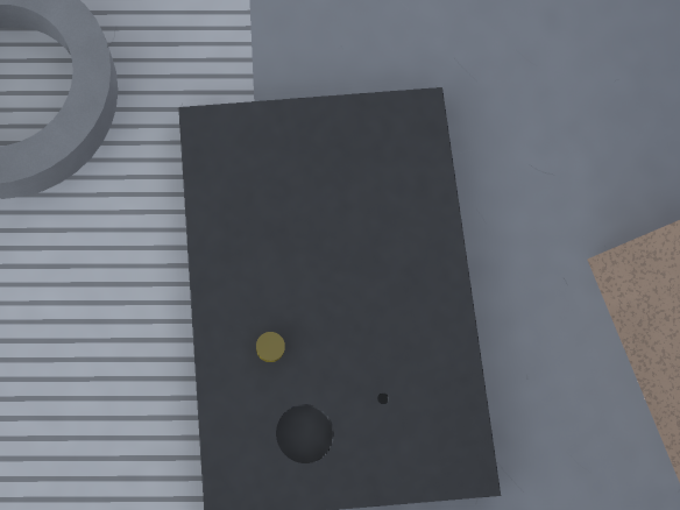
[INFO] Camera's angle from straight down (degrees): 14
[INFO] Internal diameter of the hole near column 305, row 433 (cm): 3
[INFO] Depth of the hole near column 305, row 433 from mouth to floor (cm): 1
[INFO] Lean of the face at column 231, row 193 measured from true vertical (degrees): 90
